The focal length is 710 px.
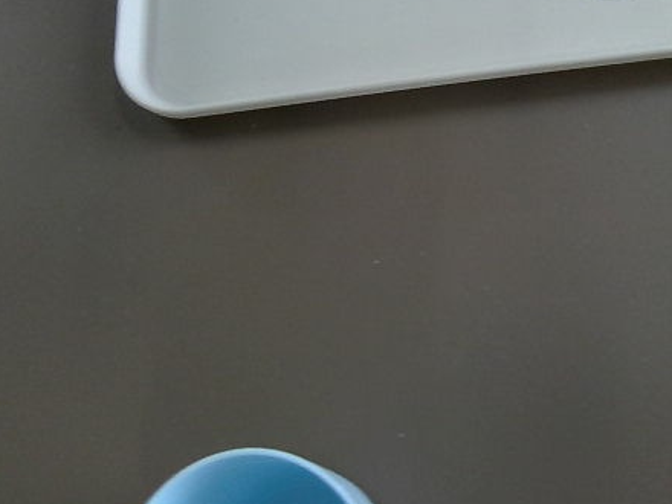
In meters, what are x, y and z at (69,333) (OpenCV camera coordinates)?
(-0.116, 0.035, 0.312)

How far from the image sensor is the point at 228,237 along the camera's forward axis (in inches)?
12.18

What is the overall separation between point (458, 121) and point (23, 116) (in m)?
0.209

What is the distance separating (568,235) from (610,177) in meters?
0.030

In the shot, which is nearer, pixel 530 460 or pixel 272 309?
pixel 530 460

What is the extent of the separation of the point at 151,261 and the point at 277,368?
7.5 centimetres

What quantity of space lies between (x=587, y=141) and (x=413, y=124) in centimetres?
7.3

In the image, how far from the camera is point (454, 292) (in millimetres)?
285

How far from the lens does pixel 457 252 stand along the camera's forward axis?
11.35 inches

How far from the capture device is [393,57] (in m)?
0.315

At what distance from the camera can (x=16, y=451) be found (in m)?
0.304

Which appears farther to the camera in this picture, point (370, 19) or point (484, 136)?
point (370, 19)

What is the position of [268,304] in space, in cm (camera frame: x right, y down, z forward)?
(-2.8, 2.2, 29.8)

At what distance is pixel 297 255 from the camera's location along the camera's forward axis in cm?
30.1

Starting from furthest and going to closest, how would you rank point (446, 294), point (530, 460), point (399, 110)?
point (399, 110)
point (446, 294)
point (530, 460)

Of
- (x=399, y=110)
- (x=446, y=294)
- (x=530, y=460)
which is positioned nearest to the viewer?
(x=530, y=460)

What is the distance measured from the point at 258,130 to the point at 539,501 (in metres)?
0.193

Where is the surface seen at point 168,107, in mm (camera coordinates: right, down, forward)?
(-76, -66, 322)

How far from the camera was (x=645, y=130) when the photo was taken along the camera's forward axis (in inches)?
11.24

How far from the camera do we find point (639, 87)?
11.43 inches

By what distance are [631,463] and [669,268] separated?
7.6 cm

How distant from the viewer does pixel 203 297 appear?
0.305 m

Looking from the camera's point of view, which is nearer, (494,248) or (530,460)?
(530,460)
